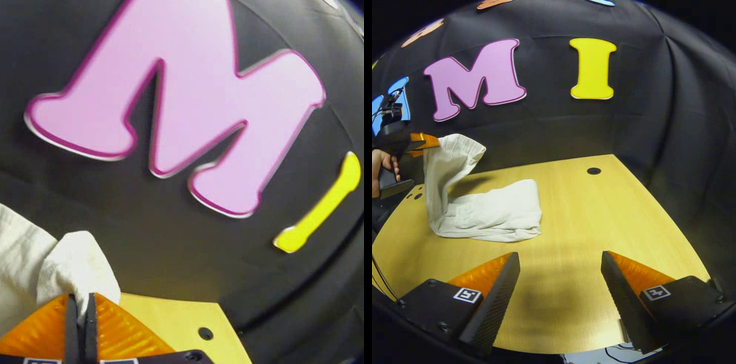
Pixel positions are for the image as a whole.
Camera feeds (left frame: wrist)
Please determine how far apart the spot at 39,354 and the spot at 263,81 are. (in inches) roughly 14.2 inches
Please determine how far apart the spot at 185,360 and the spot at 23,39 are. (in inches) roughly 11.3 inches
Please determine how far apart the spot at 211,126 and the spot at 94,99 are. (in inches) roughly 5.6 inches
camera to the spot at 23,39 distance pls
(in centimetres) About 15.1 centimetres from the camera.
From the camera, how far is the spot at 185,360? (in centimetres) 6.5 centimetres from the camera.
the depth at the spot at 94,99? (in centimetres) It's about 21.4 centimetres away.
